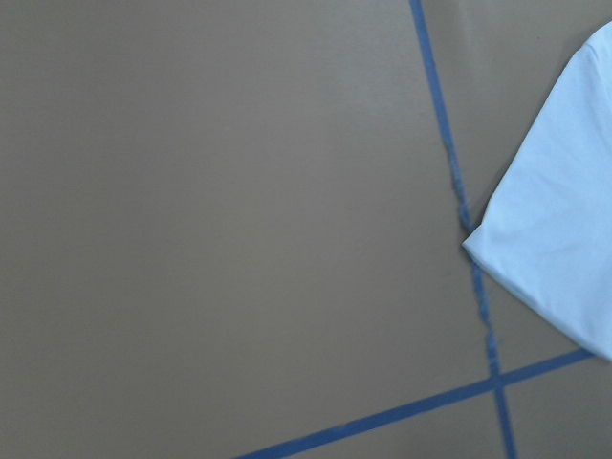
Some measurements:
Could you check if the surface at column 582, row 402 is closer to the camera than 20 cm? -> No
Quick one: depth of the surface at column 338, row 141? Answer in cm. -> 34.7 cm
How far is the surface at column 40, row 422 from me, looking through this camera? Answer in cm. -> 28.0 cm
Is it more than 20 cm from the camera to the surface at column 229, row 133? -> Yes
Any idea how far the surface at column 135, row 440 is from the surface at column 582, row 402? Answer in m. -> 0.359 m
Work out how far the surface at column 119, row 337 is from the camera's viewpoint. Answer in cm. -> 29.6 cm
